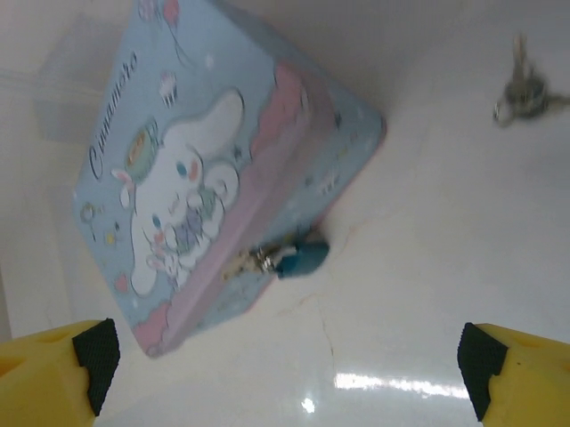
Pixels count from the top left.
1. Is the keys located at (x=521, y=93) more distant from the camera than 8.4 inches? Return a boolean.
False
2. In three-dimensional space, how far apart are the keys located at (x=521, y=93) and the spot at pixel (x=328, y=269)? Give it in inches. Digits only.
5.0
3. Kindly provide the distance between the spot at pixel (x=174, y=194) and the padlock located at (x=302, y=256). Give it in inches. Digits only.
2.9
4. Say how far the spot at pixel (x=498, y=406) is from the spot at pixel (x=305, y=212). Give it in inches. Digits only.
4.4
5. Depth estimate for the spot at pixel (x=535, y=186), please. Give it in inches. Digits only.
5.7
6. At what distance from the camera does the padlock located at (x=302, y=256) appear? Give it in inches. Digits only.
7.4
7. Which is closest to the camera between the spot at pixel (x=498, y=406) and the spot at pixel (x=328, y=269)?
spot at pixel (x=498, y=406)
